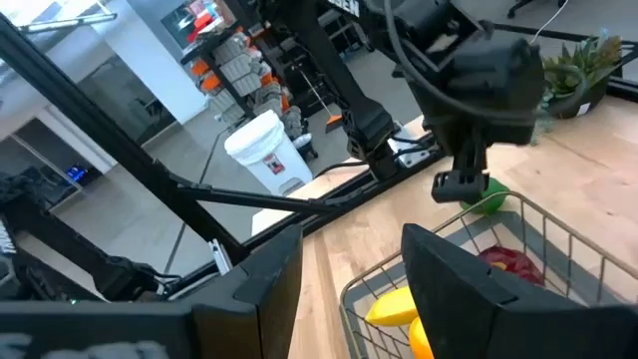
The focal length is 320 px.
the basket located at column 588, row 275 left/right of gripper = Right
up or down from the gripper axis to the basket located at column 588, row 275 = Down
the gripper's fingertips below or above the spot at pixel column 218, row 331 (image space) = Above
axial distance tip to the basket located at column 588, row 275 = 19.8 cm
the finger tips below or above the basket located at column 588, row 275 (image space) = Above
